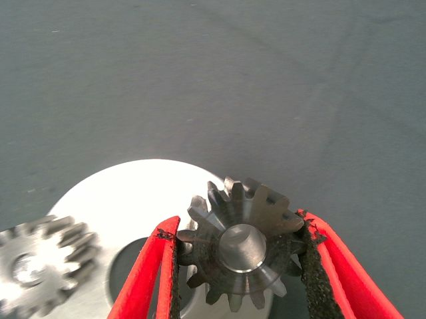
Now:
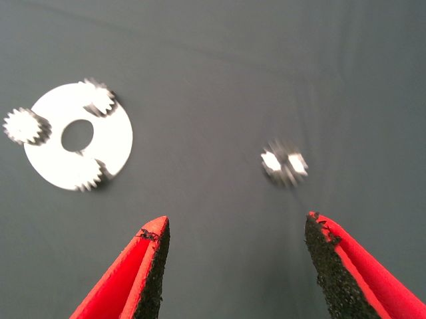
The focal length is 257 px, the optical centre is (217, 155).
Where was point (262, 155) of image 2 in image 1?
out of view
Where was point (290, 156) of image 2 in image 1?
out of view
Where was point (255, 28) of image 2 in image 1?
out of view
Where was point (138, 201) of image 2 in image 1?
out of view
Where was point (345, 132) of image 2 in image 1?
out of view
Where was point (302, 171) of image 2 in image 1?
out of view
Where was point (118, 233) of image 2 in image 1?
out of view
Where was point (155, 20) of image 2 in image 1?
[351, 61]
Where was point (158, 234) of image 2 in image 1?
on the gripper
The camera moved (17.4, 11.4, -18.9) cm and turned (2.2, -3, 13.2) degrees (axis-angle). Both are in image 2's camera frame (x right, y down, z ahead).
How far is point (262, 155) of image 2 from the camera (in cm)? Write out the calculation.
Match in image 1: out of view, so can't triangulate
Depth ≈ 34.4 cm
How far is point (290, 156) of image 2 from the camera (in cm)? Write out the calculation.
Match in image 1: out of view, so can't triangulate
Depth ≈ 35.0 cm
